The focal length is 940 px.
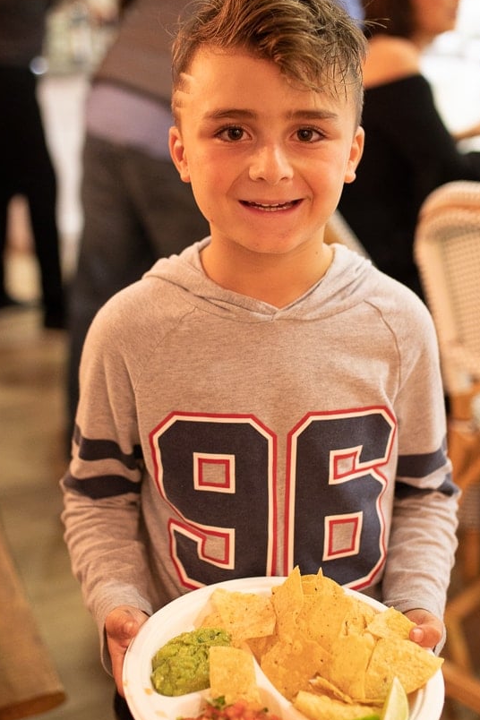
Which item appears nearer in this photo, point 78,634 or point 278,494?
point 278,494

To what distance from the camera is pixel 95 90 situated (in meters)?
2.25

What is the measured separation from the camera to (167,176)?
82.3 inches

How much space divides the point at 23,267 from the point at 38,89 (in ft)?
4.66

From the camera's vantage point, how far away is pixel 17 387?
11.7 feet

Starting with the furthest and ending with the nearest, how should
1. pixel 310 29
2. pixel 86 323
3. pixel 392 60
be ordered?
pixel 86 323
pixel 392 60
pixel 310 29

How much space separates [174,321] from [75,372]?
165cm

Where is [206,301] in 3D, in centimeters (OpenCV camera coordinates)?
(-4, -6, 99)

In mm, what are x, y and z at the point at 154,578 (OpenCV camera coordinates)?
(-101, 257, 1109)

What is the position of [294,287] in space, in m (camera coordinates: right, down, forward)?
(0.06, -0.08, 0.99)

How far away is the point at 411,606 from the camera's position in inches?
39.4

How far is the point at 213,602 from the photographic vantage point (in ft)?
3.04

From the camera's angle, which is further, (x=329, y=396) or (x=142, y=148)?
(x=142, y=148)

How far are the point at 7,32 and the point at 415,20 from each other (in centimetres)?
219

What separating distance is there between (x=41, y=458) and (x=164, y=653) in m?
2.18

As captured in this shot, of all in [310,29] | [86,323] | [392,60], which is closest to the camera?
[310,29]

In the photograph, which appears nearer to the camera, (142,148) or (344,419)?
(344,419)

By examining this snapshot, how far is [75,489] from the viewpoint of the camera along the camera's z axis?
1.07 m

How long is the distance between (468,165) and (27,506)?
1554 millimetres

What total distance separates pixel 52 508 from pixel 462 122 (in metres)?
2.36

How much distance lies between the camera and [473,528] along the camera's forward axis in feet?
7.20

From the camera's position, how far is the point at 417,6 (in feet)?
6.92

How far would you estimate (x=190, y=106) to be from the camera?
897 mm
